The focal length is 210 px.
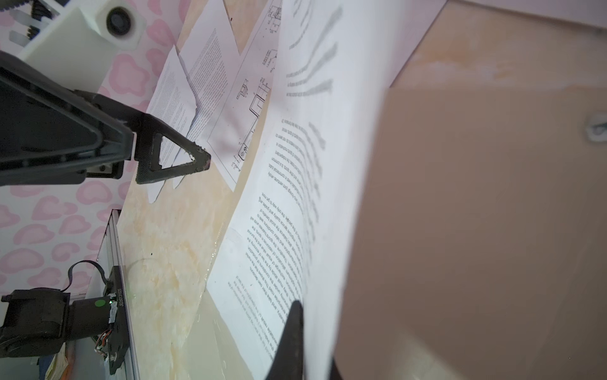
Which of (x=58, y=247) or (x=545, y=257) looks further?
(x=58, y=247)

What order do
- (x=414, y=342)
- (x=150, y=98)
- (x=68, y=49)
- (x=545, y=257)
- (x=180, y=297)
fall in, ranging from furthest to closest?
(x=150, y=98)
(x=180, y=297)
(x=68, y=49)
(x=414, y=342)
(x=545, y=257)

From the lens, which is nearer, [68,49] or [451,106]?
[451,106]

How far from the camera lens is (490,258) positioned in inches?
3.80

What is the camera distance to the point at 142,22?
0.173 meters

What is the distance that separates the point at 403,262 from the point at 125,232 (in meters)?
0.614

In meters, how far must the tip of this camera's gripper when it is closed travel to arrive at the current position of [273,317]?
0.090

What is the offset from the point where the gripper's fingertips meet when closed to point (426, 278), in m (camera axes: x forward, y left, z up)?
(0.016, -0.066, 0.008)

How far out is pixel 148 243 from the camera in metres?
0.390

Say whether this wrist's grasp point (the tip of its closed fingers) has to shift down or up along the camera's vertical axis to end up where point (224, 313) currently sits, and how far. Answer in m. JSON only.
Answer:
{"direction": "down", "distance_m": 0.063}

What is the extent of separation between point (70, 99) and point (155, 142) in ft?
0.349

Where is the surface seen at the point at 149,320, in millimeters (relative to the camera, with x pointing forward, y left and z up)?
(329, 236, -187)

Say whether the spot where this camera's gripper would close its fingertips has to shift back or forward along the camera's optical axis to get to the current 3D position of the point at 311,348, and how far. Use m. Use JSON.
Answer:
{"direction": "back", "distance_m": 0.028}

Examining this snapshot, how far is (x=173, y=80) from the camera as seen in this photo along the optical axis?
0.456m

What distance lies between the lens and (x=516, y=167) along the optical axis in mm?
96

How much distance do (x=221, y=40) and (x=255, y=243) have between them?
0.312 metres

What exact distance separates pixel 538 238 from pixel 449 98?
0.075 metres

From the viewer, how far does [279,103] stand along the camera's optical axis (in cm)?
21.0

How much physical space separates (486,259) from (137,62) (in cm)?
73.8

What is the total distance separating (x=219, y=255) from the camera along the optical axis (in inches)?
9.23

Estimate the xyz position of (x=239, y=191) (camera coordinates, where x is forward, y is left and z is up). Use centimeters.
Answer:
(23.1, 6.8, 0.0)

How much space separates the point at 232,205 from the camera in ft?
0.771

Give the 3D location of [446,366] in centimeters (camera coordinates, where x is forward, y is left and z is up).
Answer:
(9.9, -6.8, -7.7)

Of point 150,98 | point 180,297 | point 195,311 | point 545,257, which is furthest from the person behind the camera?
point 150,98

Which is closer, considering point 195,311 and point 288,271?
point 288,271

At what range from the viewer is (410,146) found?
127 millimetres

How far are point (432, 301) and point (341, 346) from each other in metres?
0.060
